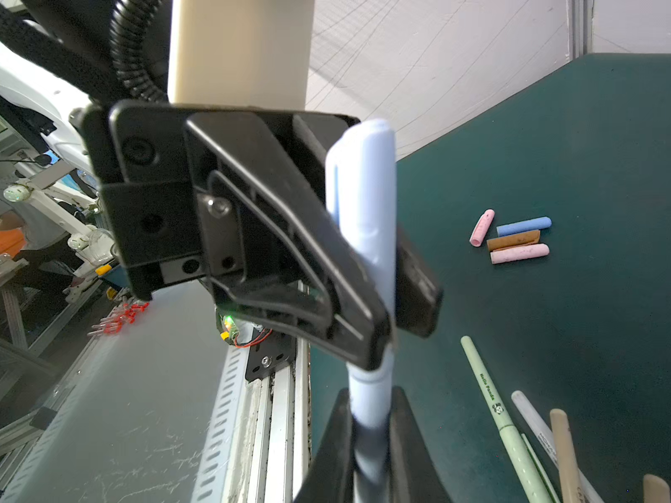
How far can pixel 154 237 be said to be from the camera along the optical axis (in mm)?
103

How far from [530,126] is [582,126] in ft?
0.276

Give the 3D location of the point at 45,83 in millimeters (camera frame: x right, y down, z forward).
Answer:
(-245, -135, 274)

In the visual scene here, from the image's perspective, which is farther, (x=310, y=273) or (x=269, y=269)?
(x=269, y=269)

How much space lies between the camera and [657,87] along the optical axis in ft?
1.204

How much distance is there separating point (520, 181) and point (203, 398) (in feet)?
1.733

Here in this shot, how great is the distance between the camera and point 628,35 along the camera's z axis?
0.468 metres

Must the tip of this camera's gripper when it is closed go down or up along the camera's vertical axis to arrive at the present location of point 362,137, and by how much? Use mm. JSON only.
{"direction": "up", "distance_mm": 69}

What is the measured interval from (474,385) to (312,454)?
164mm

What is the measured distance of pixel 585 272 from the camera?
250mm

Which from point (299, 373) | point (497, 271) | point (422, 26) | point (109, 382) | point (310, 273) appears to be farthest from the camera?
point (109, 382)

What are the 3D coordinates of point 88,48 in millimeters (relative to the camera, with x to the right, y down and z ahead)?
(-104, -81, 134)

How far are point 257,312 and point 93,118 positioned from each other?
0.229 ft

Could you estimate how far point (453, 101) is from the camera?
0.616 m

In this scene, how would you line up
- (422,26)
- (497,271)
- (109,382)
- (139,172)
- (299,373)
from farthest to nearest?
(109,382)
(422,26)
(299,373)
(497,271)
(139,172)

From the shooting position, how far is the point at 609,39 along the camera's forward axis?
504 millimetres

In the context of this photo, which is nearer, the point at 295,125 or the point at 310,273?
the point at 310,273

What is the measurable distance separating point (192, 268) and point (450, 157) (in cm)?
52.7

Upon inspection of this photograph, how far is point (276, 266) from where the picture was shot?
0.110 metres

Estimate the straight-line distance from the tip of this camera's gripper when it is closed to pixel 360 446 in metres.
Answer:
0.019

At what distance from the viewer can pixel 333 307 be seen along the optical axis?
2.50 inches

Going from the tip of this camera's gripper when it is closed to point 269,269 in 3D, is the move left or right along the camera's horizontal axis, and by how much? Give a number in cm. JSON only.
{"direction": "left", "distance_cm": 3.5}

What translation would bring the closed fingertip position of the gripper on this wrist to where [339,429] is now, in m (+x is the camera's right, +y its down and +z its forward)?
(-0.010, -0.004, -0.019)

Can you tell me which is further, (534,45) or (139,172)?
(534,45)

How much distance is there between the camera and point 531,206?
33.8cm

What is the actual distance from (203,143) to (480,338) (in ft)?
0.904

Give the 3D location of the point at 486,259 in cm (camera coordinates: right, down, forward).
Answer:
(18.4, 0.9, 32.2)
